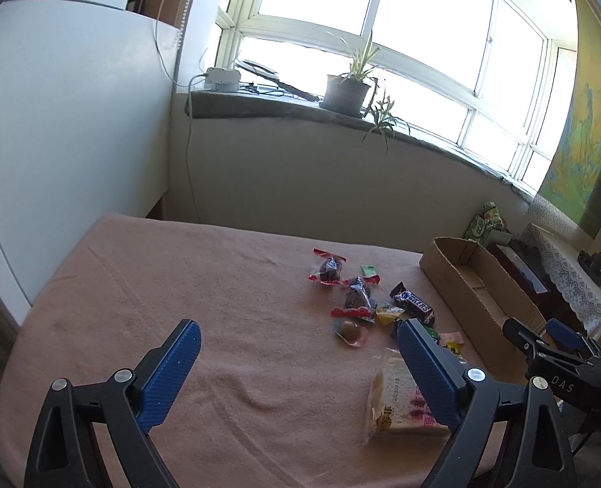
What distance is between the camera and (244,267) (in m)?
0.360

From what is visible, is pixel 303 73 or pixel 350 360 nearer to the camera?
pixel 350 360

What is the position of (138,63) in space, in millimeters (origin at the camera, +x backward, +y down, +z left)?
(-358, -379, 338)

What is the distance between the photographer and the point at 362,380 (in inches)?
9.86

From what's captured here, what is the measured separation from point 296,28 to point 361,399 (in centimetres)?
155.6

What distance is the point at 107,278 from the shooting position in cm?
27.7

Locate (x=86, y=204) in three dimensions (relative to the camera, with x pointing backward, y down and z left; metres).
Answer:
(-0.334, -0.072, 0.375)

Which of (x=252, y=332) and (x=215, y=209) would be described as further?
(x=215, y=209)

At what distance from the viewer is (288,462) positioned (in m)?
0.165

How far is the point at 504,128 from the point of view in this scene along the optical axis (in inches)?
54.41

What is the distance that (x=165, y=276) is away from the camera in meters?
0.311

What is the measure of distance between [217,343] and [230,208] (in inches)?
24.45

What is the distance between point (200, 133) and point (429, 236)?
3.019 ft

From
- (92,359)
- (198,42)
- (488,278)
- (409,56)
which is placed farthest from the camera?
(409,56)

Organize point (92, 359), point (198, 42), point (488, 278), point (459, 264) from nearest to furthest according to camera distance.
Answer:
point (92, 359) < point (488, 278) < point (459, 264) < point (198, 42)

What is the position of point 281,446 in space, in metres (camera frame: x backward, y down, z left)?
(-0.176, 0.179, 0.017)

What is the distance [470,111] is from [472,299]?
1.729 meters

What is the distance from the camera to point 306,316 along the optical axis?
0.315 meters

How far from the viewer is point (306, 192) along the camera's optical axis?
0.809m

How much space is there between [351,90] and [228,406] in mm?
788

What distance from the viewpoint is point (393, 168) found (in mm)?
787

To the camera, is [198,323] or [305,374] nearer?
[305,374]

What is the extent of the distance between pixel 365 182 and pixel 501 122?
1607mm
